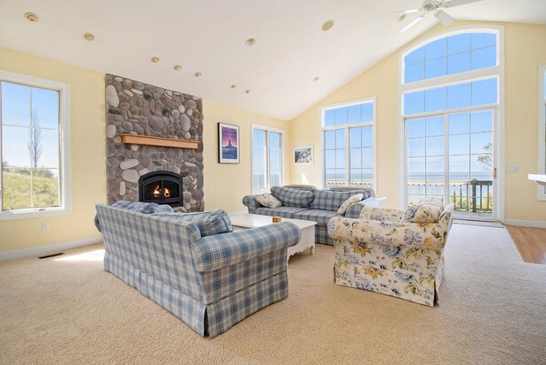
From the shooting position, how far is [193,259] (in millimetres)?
1784

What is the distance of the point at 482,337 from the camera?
1.84 meters

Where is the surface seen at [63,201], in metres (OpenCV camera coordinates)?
(-3.01, 0.28, 4.00)

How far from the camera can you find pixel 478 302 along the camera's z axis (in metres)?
2.32

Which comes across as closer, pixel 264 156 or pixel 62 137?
pixel 62 137

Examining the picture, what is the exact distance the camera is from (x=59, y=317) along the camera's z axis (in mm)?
2140

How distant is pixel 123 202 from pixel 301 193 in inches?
121

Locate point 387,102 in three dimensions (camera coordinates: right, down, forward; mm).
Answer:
(2656, -1860, 6530)

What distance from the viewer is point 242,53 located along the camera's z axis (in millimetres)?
4815

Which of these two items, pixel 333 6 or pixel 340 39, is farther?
pixel 340 39

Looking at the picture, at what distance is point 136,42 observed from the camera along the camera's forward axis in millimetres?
3941

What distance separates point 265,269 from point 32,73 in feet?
13.4

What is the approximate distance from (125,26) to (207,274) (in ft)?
11.5

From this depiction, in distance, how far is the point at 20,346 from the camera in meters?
1.78

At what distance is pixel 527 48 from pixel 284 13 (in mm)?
4511

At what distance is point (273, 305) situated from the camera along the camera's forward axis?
2295mm

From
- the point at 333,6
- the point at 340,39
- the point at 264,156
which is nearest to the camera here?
the point at 333,6

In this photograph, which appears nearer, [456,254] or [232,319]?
[232,319]

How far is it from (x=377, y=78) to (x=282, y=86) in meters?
2.30

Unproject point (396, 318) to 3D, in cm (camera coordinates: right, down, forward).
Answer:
(91, 101, 209)

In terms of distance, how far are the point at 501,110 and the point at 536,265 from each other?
3459mm

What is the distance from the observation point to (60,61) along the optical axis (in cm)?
391

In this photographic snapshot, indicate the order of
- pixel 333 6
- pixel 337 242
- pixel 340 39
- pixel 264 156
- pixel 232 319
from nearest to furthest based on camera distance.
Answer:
pixel 232 319 → pixel 337 242 → pixel 333 6 → pixel 340 39 → pixel 264 156
